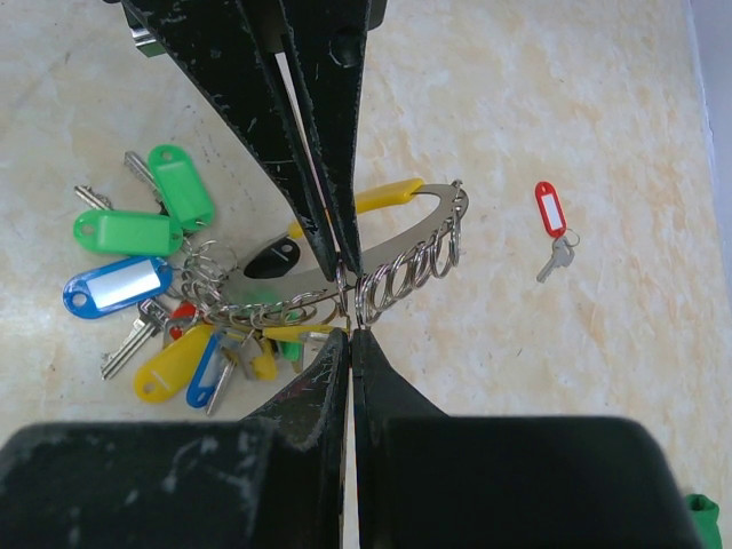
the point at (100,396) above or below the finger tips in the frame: Below.
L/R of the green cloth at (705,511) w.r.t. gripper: Right.
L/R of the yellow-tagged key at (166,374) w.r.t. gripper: Left.
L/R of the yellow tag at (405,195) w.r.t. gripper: Right.
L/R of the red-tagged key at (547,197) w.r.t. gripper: Right.
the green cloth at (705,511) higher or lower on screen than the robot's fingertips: Lower.
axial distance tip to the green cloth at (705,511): 11 mm.
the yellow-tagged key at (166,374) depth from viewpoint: 219 mm.
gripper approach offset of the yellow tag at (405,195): 88 mm.
